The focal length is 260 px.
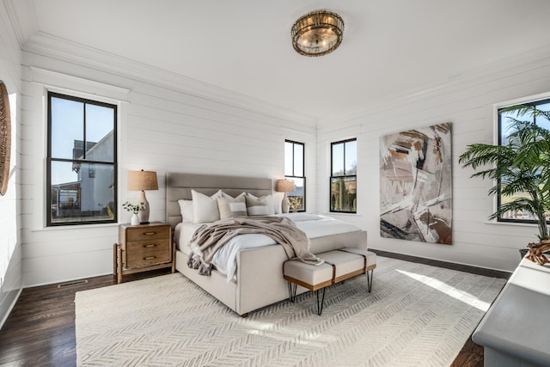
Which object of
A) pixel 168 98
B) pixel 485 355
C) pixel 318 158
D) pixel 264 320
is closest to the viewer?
pixel 485 355

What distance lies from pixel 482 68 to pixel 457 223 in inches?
93.7

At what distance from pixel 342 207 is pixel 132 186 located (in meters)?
4.28

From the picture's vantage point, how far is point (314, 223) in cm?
351

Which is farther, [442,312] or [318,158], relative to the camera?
[318,158]

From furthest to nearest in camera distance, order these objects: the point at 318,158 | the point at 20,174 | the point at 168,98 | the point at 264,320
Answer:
the point at 318,158 > the point at 168,98 > the point at 20,174 > the point at 264,320

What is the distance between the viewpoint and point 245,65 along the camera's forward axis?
3826mm

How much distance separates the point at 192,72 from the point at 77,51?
144cm

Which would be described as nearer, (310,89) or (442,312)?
(442,312)

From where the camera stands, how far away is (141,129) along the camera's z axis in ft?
13.0

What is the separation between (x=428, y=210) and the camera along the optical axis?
4457 mm

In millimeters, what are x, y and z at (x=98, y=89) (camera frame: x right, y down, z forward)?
(-2448, -1299, 3609)

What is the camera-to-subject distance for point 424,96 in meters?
4.59

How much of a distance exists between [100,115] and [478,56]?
5.31m

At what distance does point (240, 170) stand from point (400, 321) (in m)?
3.63

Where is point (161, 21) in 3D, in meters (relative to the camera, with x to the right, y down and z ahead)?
(-1.24, -1.78, 2.85)

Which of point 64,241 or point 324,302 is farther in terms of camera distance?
point 64,241

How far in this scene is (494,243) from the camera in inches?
150

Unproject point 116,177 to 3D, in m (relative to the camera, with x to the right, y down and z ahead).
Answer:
(-2.28, -0.09, 3.74)

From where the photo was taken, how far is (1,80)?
2.15m

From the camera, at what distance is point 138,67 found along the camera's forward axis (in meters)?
3.84

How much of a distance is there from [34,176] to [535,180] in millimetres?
6029

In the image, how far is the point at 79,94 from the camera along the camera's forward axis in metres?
3.48
